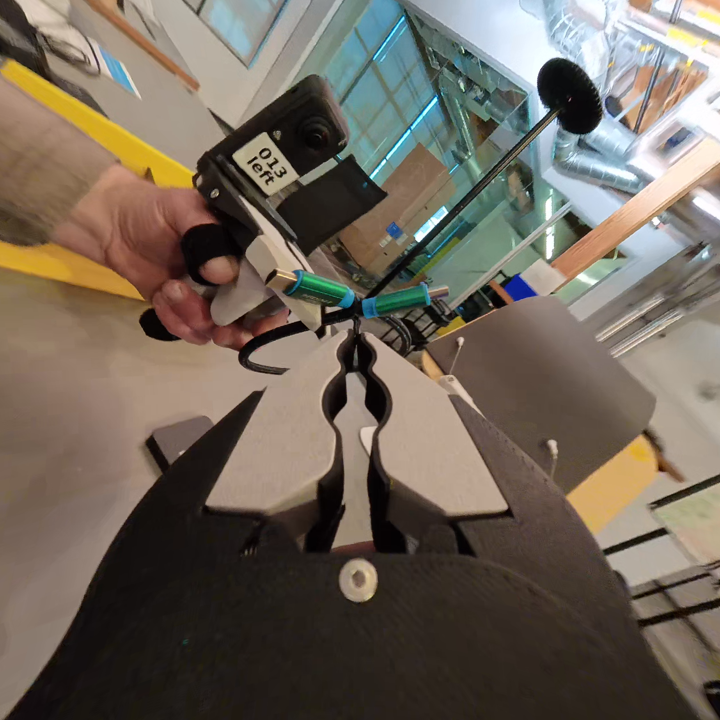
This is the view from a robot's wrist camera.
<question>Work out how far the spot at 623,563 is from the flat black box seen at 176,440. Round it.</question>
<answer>512 centimeters</answer>
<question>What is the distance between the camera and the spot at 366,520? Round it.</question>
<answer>41 centimeters</answer>
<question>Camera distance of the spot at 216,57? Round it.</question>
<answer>388 centimeters</answer>
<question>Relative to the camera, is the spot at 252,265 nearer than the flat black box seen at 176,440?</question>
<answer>Yes</answer>
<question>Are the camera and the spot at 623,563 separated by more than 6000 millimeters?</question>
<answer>No</answer>
